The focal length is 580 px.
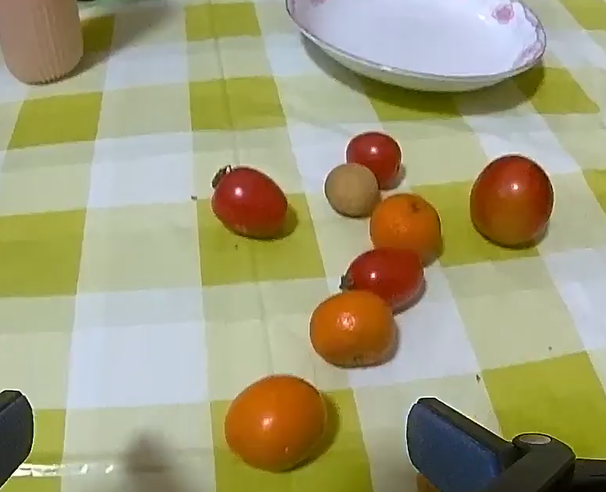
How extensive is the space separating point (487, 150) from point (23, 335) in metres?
0.268

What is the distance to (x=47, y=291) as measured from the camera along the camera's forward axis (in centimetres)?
24.3

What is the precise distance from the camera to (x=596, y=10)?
1.518 feet

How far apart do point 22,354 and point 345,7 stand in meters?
0.338

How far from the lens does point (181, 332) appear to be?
23.5 cm

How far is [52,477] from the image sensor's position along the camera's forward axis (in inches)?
7.29

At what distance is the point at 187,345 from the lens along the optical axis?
23.2cm

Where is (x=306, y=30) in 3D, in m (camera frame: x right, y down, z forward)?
(0.005, -0.145, 0.373)

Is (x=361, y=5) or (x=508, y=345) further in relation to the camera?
(x=361, y=5)

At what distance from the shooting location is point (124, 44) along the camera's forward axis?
0.397 meters

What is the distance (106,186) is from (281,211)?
9.7 cm

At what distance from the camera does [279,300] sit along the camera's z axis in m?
0.251

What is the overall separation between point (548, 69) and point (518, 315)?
236mm

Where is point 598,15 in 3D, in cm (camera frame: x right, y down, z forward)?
(27.7, -21.0, 45.7)

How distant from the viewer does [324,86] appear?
367 millimetres

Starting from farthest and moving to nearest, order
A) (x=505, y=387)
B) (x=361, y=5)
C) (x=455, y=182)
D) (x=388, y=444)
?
1. (x=361, y=5)
2. (x=455, y=182)
3. (x=505, y=387)
4. (x=388, y=444)

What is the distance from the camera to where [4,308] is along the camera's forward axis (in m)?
0.234

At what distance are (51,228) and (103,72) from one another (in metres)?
0.150

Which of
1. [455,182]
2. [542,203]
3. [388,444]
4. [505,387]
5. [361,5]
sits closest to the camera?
[388,444]

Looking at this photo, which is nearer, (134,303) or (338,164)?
(134,303)

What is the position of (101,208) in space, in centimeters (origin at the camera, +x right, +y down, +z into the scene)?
(-10.1, -1.9, 28.1)

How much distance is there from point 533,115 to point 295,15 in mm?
169
